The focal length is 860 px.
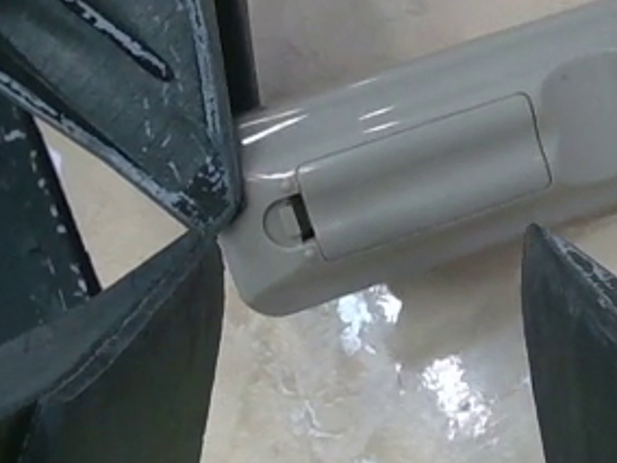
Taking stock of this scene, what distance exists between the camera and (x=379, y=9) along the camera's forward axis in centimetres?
27.7

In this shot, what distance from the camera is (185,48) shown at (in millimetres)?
180

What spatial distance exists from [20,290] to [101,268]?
0.106 feet

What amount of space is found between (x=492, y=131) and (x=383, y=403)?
0.09 m

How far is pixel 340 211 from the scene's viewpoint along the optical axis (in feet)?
0.62

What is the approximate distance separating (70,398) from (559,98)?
13.7 cm

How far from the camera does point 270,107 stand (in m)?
0.19

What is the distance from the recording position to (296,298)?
20.2cm

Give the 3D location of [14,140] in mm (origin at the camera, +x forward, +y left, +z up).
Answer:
(339, 114, 36)

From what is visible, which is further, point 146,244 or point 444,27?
point 146,244

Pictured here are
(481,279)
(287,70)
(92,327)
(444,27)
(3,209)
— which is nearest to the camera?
(92,327)

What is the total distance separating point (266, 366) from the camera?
260mm

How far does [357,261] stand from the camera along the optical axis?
0.642ft

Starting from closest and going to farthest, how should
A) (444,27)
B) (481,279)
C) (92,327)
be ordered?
(92,327) → (481,279) → (444,27)

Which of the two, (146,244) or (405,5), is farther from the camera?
(146,244)

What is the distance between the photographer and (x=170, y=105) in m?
0.18

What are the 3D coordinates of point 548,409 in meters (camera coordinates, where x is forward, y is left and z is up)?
(0.123, -0.035, -0.025)

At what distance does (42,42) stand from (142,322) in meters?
0.10

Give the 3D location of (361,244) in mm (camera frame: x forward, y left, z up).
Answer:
(192, -12, -3)

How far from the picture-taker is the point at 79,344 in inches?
3.75

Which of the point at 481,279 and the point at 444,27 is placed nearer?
the point at 481,279

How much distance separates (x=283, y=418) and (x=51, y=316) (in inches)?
3.84

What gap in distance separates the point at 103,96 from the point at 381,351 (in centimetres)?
10.7
